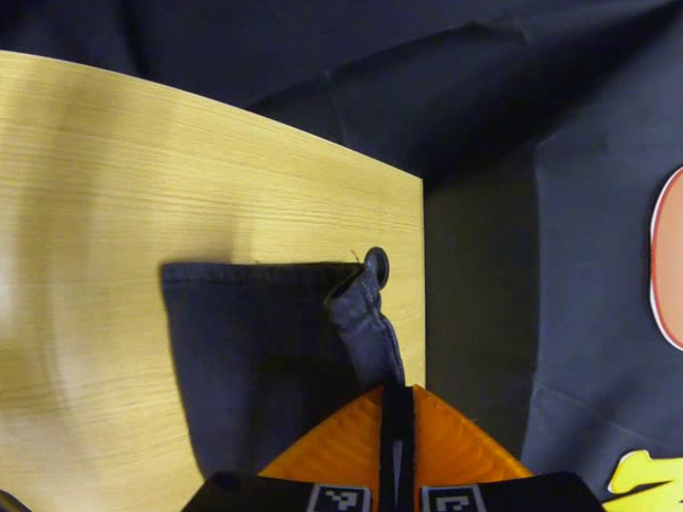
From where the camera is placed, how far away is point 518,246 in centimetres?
38.2

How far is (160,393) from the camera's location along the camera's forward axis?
0.191 metres

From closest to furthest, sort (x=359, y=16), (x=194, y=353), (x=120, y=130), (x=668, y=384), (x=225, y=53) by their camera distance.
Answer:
(x=120, y=130), (x=194, y=353), (x=668, y=384), (x=359, y=16), (x=225, y=53)

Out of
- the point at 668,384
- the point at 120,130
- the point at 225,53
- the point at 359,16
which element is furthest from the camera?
the point at 225,53

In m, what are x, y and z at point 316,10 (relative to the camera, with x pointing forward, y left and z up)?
(0.373, 0.054, 0.376)

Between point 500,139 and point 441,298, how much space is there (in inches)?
10.11

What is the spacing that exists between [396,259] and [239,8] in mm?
468

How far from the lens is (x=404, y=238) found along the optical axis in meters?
0.462

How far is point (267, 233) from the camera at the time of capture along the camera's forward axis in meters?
0.278

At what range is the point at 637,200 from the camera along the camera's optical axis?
296 millimetres

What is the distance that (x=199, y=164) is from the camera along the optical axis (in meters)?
0.225

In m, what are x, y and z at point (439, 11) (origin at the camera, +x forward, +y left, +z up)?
(0.345, -0.110, 0.365)

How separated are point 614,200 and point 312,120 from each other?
488 mm

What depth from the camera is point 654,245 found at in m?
0.285

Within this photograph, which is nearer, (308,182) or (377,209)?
(308,182)

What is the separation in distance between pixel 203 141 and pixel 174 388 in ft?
0.620

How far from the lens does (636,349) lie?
294 millimetres

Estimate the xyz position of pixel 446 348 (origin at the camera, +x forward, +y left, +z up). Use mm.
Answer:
(455, -140, -146)

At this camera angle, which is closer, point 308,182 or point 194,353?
point 194,353

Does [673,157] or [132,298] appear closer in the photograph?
[132,298]

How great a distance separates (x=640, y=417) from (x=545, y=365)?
0.547 ft

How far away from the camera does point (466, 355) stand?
431 millimetres

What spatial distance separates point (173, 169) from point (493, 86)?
16.41 inches
